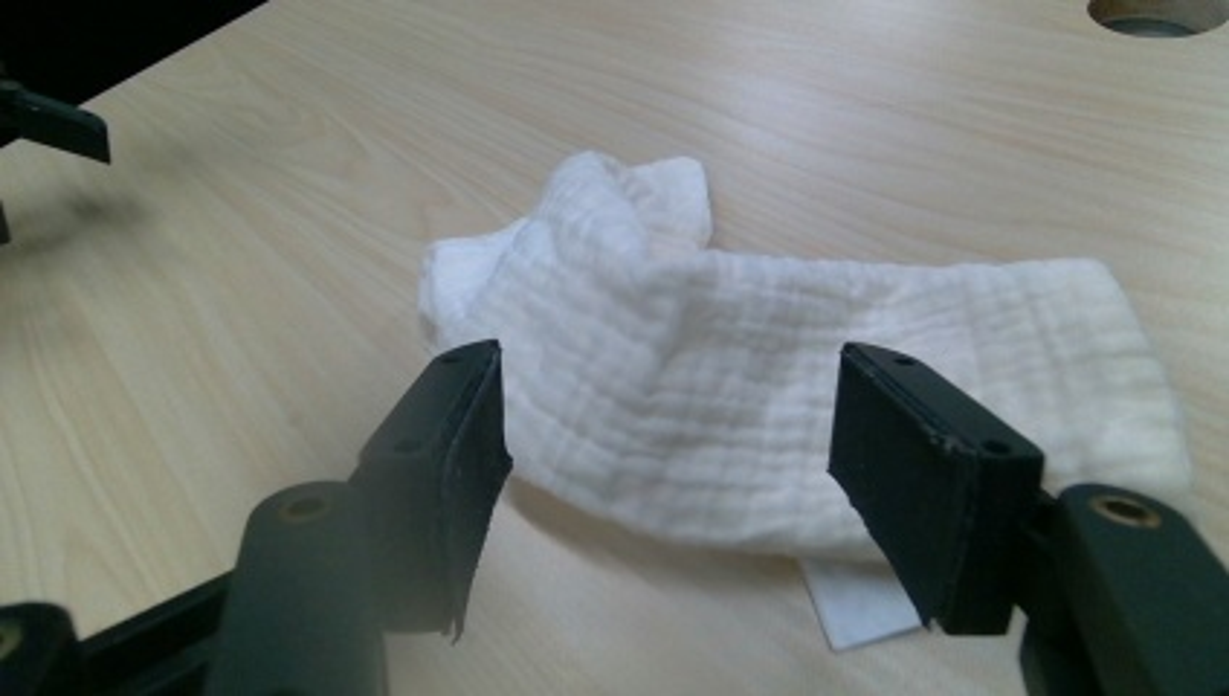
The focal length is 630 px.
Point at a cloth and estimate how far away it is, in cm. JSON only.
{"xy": [671, 340], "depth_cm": 15.5}
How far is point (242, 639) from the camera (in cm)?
5.1
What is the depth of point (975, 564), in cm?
7.1
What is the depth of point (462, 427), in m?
0.078
